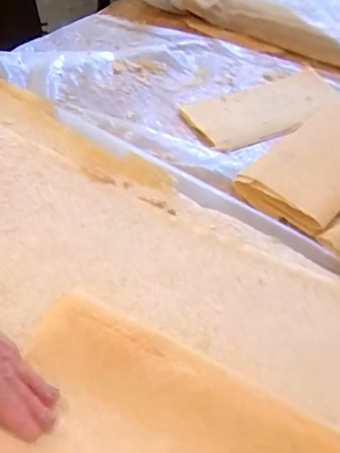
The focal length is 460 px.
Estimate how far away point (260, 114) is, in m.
0.697
